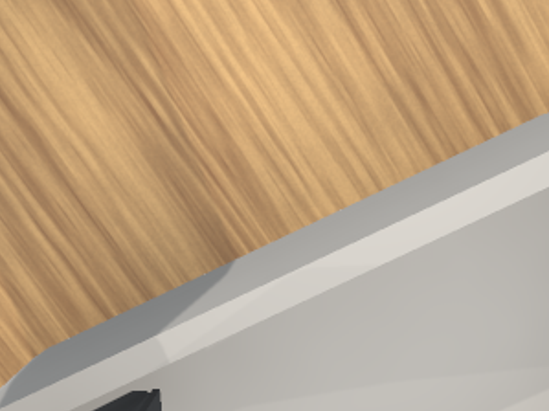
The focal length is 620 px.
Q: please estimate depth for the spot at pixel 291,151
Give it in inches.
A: 5.6 in.
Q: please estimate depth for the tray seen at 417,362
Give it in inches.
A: 5.8 in.
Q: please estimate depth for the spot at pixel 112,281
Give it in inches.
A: 6.1 in.
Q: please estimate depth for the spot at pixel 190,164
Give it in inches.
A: 5.8 in.
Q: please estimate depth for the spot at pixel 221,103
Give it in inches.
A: 5.6 in.
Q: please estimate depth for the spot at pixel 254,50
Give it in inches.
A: 5.4 in.
